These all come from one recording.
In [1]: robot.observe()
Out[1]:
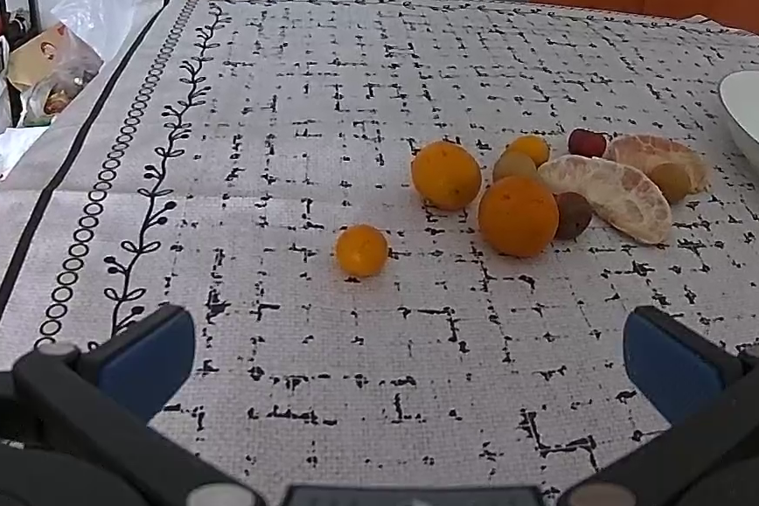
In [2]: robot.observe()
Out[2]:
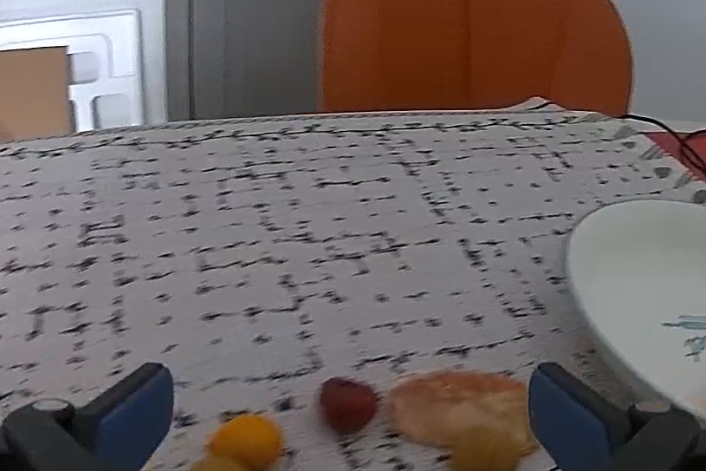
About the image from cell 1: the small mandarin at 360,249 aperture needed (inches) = 1.1
